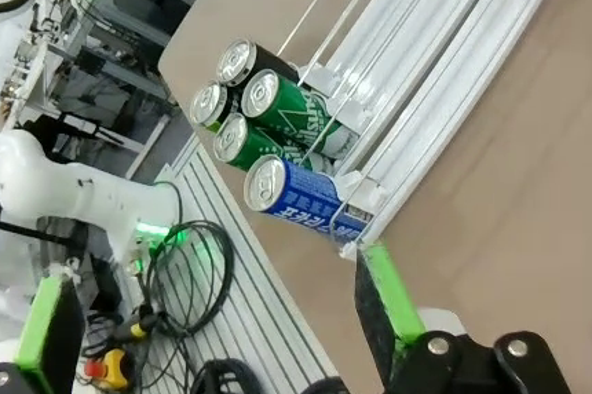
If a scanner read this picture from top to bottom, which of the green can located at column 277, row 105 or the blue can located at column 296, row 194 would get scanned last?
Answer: the blue can
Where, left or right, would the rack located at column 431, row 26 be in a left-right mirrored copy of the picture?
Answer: left
